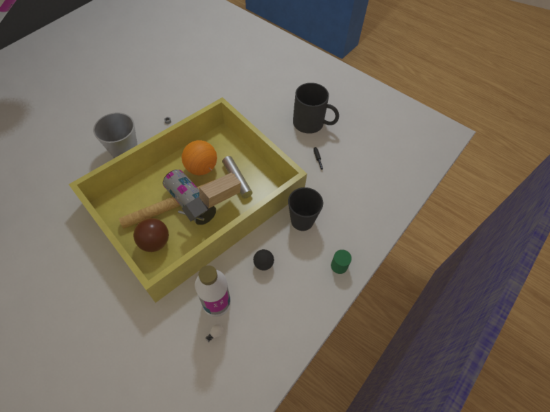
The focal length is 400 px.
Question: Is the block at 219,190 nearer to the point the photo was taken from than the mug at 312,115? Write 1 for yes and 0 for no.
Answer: 1

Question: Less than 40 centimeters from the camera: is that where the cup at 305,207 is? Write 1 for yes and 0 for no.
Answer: 0

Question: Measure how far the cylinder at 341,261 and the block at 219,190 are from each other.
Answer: 28.6 centimeters

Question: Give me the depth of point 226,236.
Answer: 79.4 centimeters

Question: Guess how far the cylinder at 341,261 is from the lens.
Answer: 78.8 centimeters

